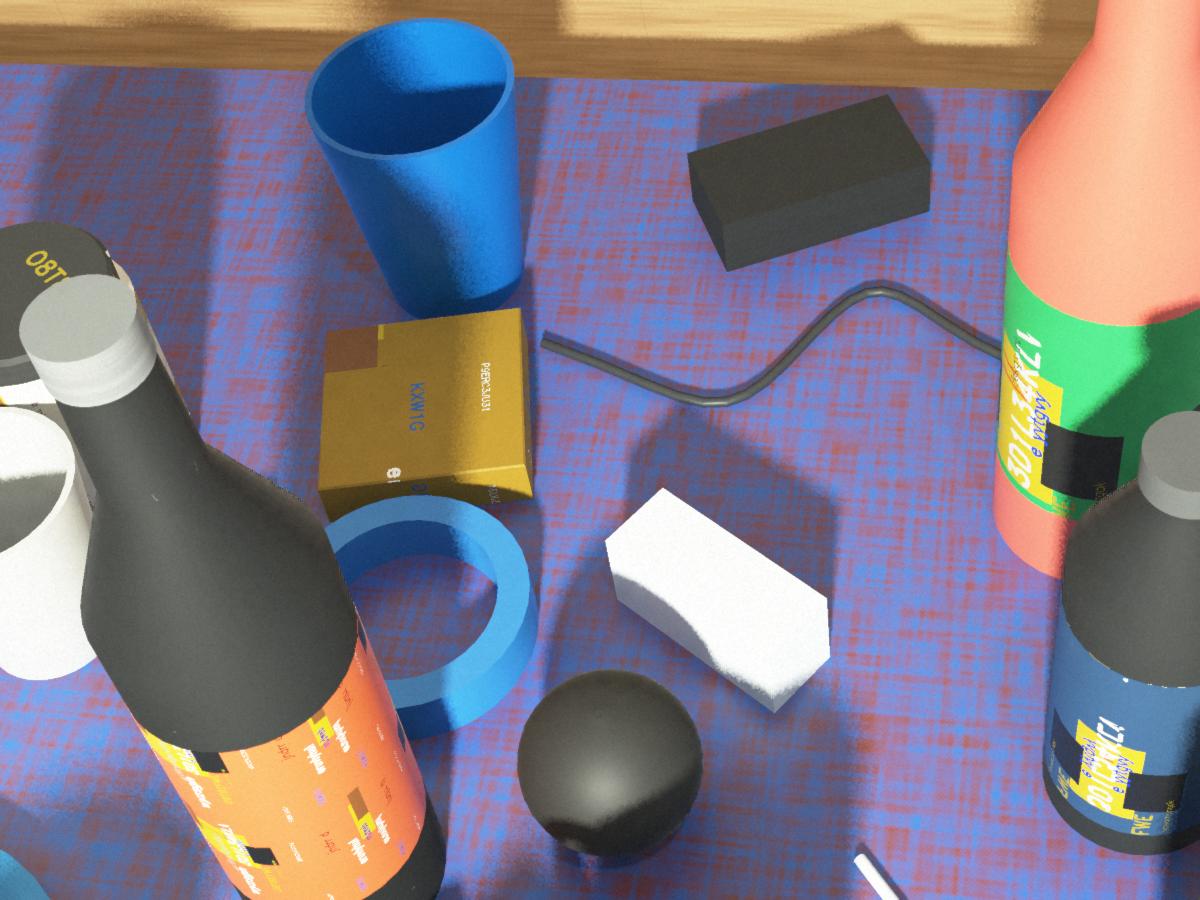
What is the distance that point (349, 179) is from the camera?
812mm

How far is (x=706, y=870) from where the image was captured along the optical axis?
698 mm

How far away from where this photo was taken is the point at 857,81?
1043mm

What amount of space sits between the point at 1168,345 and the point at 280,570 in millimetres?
306

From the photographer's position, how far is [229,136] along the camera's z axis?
3.233 feet

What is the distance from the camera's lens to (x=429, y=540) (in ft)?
2.61

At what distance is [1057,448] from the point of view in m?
0.70

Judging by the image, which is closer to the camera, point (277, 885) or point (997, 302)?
point (277, 885)

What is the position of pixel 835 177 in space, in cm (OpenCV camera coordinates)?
(10.6, -12.3, 87.0)

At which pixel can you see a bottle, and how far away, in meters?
(230, 629), 0.543 meters

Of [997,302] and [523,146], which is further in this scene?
[523,146]

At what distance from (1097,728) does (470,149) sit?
0.35m

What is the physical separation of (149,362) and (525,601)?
0.29 m

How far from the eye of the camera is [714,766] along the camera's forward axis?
2.377 feet

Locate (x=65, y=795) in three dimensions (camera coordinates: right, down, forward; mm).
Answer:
(-208, 134, 751)

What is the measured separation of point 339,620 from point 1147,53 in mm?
295

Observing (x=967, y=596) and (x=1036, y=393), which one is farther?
(x=967, y=596)

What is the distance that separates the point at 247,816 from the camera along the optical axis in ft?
2.00
